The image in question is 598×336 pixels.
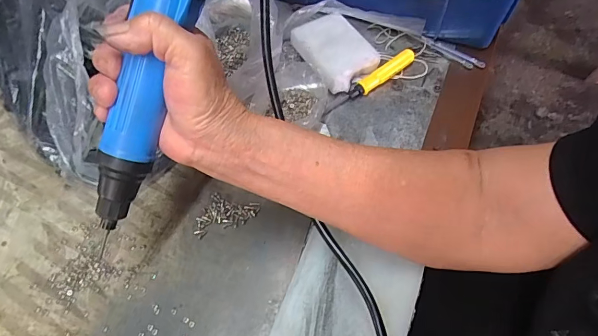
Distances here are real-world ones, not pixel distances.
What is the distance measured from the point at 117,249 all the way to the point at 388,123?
0.885 ft

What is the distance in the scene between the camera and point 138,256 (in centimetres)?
34.2

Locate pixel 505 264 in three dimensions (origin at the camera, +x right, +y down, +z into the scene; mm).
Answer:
(143, 66, 281)

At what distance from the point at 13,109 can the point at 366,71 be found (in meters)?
0.342

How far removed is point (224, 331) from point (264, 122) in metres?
0.164

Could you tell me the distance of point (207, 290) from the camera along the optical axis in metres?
0.325

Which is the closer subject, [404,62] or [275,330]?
[275,330]

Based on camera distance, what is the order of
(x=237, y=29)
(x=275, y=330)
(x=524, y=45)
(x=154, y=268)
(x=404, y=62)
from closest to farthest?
1. (x=275, y=330)
2. (x=154, y=268)
3. (x=404, y=62)
4. (x=237, y=29)
5. (x=524, y=45)

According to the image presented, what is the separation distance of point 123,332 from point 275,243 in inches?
5.27

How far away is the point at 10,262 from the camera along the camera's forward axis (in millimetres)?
343

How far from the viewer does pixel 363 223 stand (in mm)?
279

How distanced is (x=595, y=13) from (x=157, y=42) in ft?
4.540

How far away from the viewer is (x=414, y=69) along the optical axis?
1.371 feet

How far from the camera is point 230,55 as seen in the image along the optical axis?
445mm

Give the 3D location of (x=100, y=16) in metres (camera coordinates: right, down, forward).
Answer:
(-0.202, -0.154, 0.416)

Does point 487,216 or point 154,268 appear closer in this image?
point 487,216

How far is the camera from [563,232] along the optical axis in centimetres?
23.9

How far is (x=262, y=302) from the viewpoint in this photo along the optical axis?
31.7 cm

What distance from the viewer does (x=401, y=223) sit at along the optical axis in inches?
10.74

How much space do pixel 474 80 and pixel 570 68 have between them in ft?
3.010

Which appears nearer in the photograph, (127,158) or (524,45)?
(127,158)

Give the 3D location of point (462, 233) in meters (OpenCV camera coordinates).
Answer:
(0.110, 0.044, 0.273)

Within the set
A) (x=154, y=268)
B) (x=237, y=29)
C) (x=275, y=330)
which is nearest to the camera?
(x=275, y=330)
